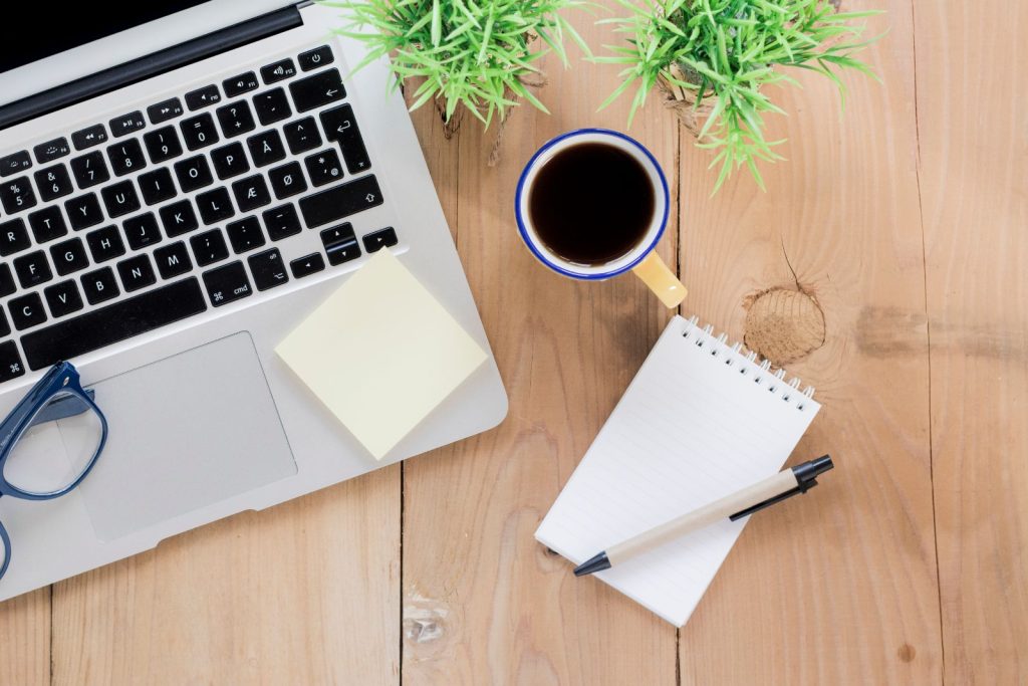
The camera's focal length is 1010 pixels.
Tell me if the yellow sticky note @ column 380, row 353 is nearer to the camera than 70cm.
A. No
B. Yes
B
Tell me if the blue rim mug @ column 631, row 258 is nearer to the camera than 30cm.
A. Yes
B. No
B
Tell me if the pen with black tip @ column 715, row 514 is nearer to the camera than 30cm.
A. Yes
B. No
B
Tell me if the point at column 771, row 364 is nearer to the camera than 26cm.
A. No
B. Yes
A
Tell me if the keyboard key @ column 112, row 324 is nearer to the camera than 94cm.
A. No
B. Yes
B
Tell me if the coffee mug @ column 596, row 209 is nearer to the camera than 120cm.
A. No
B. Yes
B
